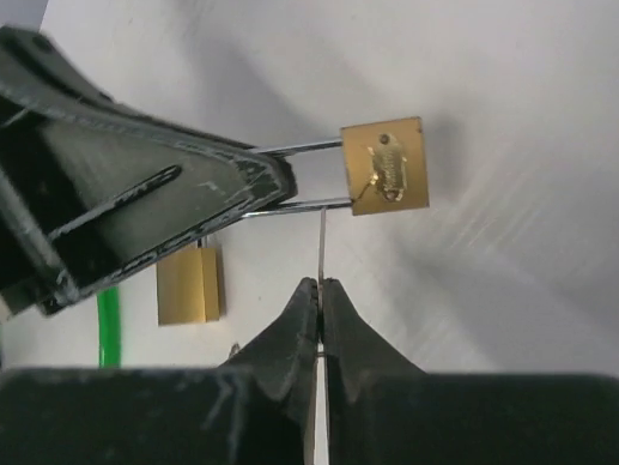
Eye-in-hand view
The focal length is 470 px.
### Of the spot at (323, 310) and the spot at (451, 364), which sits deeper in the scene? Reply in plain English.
The farther one is the spot at (451, 364).

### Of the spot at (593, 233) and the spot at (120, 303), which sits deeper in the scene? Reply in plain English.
The farther one is the spot at (120, 303).

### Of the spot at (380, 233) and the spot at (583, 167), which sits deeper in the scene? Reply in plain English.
The farther one is the spot at (380, 233).

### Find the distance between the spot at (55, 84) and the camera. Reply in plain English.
It's about 16.0 cm away.

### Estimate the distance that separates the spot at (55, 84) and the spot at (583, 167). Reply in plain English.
Around 17.5 cm.

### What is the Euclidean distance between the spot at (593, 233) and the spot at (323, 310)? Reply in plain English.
I get 8.8 cm.

